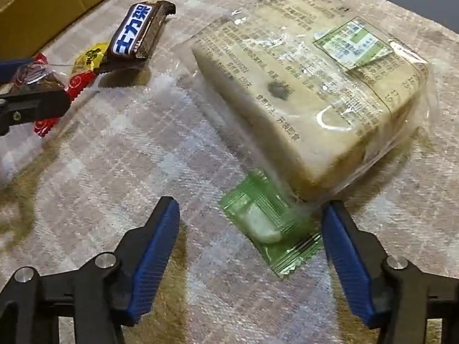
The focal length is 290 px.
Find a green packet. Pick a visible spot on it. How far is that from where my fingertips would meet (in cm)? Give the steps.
Where the fingertips would meet: pixel (249, 211), depth: about 12.9 cm
Green packet: pixel (270, 222), depth: about 12.0 cm
Forward = object depth - fingertip depth = 12.0 - 12.9 = -0.9 cm
Right of the fingertips: about 0.9 cm
Down from the fingertips: about 0.3 cm
Straight-line distance = sqrt(forward^2 + right^2 + down^2) = sqrt((-0.9)^2 + 0.9^2 + 0.3^2) = 1.3 cm
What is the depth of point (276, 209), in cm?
12.3
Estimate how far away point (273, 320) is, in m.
0.099
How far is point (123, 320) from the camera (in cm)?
5.9
